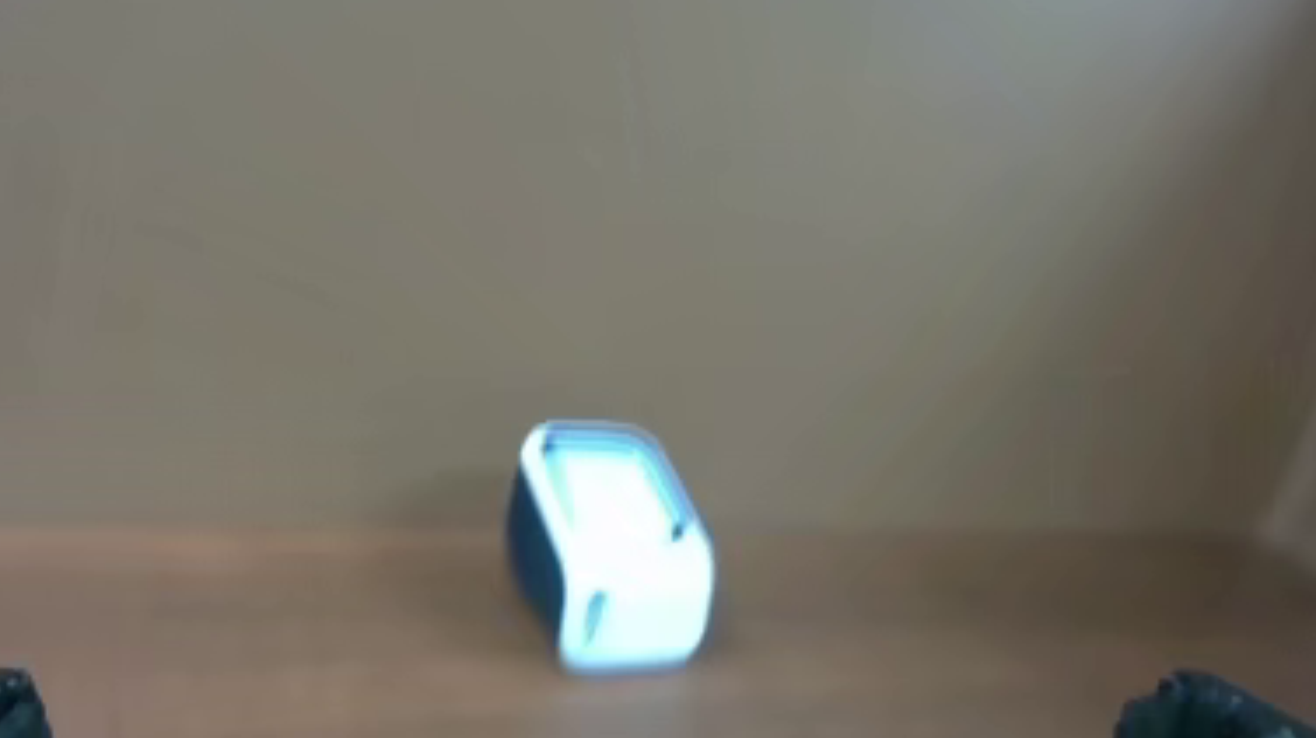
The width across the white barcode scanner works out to 4.5 in.
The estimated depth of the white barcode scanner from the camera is 24.3 in.
